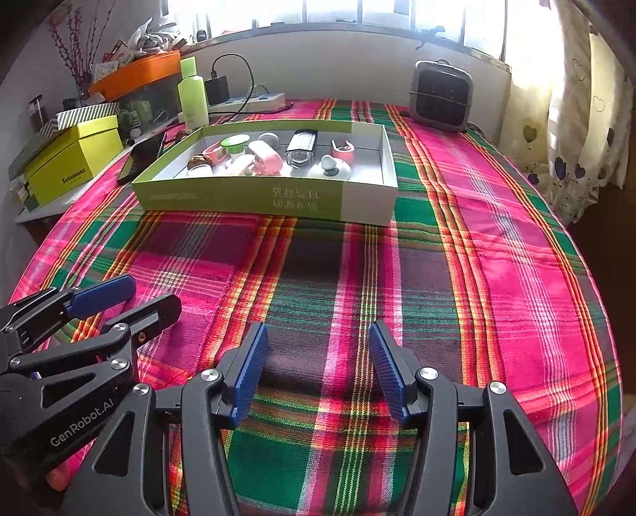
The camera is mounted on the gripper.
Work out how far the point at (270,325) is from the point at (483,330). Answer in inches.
5 inches
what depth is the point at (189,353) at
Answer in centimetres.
12 centimetres
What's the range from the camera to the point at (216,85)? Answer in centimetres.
40 centimetres
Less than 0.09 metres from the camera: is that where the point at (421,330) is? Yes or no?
no
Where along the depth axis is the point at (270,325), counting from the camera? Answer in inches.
5 inches
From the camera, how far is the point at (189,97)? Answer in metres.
0.32 metres
